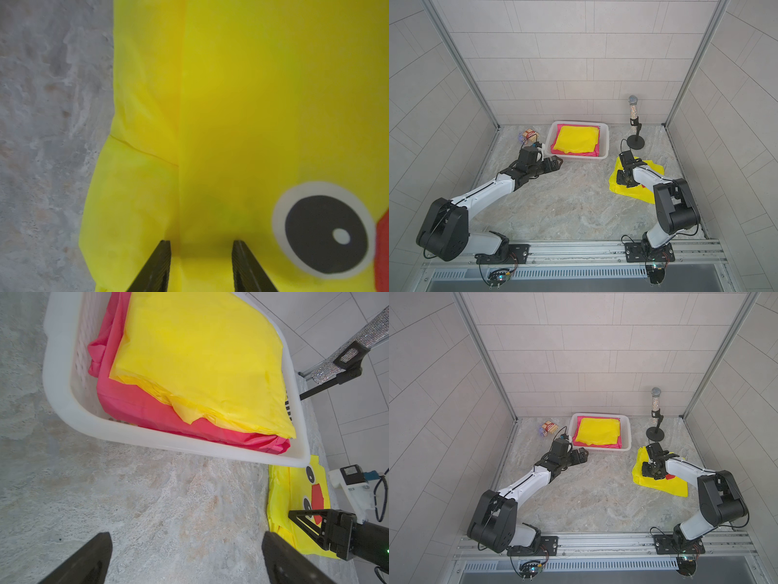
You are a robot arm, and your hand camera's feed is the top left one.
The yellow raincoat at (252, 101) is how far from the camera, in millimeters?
89 millimeters
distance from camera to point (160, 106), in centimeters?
9.6 centimeters
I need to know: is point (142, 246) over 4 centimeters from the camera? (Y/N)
Y
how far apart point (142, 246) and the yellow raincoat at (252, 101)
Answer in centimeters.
10.3 centimeters
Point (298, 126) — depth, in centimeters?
8.6 centimeters
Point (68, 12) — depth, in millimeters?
107 millimeters
